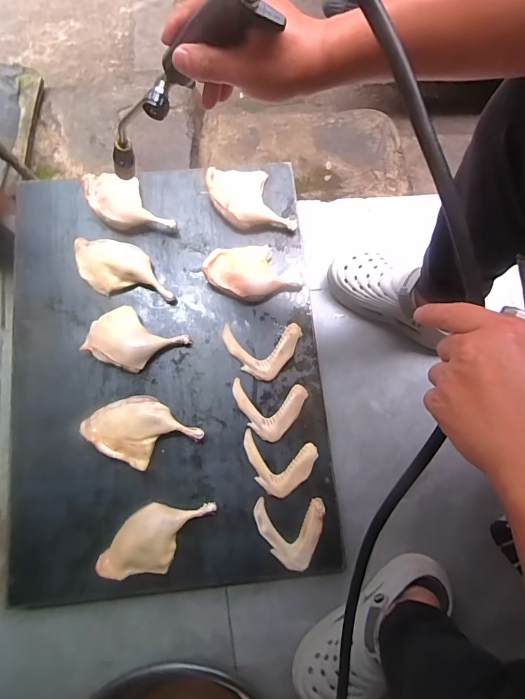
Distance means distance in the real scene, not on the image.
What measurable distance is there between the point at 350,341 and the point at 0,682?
2.440 ft

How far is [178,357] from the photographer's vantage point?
2.044ft

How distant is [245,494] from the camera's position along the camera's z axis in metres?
0.57

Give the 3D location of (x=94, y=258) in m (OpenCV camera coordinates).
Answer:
(-0.276, -0.150, 0.622)

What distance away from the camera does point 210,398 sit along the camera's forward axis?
1.978 feet

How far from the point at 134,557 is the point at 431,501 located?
502 mm

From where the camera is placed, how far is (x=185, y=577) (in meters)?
0.54

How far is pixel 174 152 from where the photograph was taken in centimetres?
83.8

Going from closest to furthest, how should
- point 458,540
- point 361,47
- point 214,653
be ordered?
point 361,47, point 214,653, point 458,540

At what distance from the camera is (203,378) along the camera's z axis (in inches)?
24.13

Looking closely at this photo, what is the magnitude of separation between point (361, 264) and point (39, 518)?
665 millimetres

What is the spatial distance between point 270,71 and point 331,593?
0.68m

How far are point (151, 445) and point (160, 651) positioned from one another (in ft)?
1.06

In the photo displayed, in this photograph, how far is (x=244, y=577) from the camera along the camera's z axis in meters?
0.57

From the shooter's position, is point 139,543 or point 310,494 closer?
point 139,543

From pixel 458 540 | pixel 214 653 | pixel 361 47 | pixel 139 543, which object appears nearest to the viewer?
pixel 361 47

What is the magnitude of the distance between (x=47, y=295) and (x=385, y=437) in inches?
24.92

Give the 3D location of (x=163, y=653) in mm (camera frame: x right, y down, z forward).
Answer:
(-152, 464, 578)

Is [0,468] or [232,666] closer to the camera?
[232,666]

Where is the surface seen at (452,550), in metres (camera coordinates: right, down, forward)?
(0.319, 0.337, 0.636)

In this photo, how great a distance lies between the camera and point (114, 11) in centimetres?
150.9

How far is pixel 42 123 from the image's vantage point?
85.1 cm

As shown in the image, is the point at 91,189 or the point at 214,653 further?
the point at 91,189
